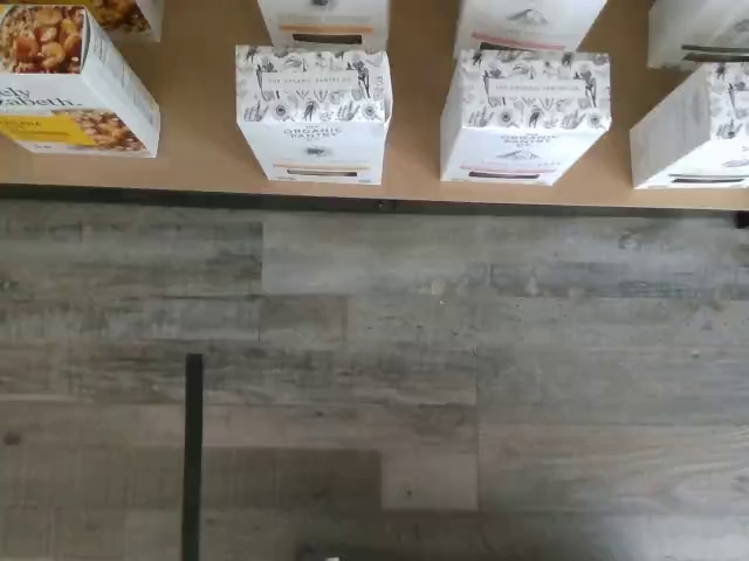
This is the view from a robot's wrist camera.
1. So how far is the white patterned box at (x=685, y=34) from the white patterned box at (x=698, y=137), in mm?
153 millimeters.
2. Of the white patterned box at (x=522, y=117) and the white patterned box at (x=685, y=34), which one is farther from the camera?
The white patterned box at (x=685, y=34).
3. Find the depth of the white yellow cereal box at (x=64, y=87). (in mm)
565 millimeters.
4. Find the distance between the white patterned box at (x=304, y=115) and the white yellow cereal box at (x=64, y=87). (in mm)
191 millimeters.
